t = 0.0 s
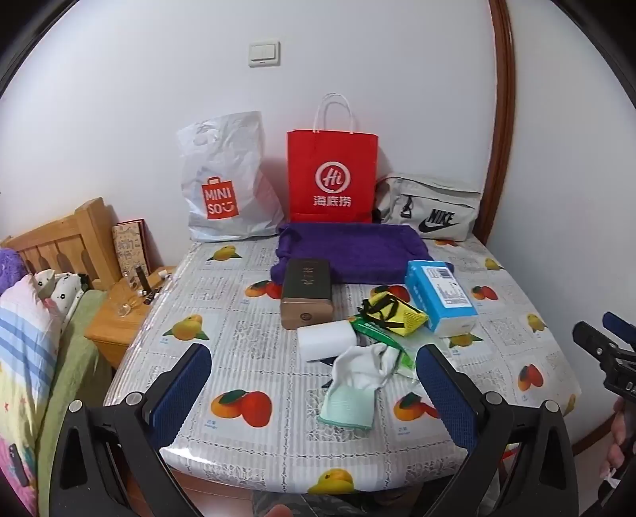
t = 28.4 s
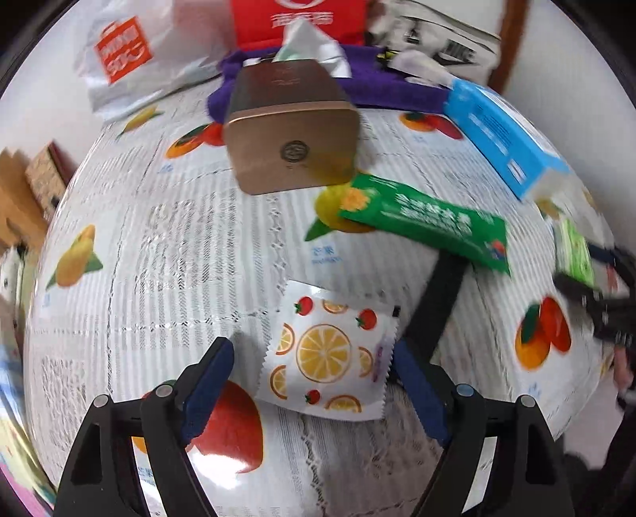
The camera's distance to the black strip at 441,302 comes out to 5.0 inches.
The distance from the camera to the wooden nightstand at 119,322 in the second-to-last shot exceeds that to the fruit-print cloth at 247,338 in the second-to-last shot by 8.0 inches.
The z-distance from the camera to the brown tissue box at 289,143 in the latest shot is 5.1 inches.
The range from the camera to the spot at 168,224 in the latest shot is 5.9 inches.
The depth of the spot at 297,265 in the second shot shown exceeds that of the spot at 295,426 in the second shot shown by 1.4 inches.
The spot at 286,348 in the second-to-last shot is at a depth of 14.3 inches.
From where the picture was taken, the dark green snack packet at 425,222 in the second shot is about 5.7 inches away.
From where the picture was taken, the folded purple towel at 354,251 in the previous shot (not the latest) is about 23.2 inches away.
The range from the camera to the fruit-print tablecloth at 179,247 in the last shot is 5.6 inches.
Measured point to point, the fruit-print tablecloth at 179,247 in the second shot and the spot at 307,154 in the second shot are 4.0 inches apart.
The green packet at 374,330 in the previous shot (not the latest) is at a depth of 14.3 inches.
